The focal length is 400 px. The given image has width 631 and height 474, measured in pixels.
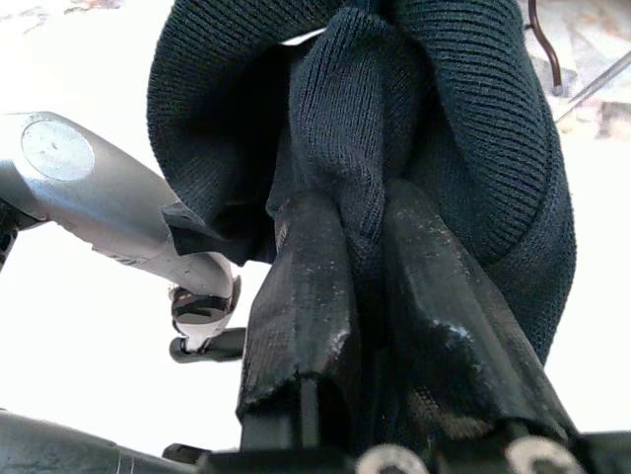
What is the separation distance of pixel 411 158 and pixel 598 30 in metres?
1.550

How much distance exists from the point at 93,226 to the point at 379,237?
12.04 inches

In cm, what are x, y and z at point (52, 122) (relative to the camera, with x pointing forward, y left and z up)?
(29.3, 19.6, 8.3)

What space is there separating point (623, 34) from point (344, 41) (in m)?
1.581

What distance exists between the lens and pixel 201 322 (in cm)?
52.6

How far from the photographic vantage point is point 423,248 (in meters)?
0.066

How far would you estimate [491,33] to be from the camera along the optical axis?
0.068 meters

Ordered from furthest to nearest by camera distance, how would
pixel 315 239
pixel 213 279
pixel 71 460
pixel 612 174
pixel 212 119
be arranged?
pixel 612 174 > pixel 213 279 > pixel 71 460 > pixel 212 119 > pixel 315 239

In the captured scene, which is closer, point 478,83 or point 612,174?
point 478,83

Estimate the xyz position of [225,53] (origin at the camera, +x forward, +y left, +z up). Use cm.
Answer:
(8.0, 1.8, 3.7)

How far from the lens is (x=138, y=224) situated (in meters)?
0.337

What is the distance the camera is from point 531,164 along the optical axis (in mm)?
75

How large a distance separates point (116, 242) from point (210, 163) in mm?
276

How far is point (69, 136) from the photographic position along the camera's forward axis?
0.298 metres

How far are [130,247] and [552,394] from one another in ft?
1.159

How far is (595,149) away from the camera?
1.007 metres

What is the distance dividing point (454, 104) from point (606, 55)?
1.465 meters

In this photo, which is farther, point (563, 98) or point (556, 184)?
point (563, 98)

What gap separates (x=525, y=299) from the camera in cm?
8.8

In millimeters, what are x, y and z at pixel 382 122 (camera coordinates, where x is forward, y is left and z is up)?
(83, -14, 23)

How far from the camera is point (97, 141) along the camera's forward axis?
315mm

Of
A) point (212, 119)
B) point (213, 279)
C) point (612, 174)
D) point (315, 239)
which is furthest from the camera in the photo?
point (612, 174)
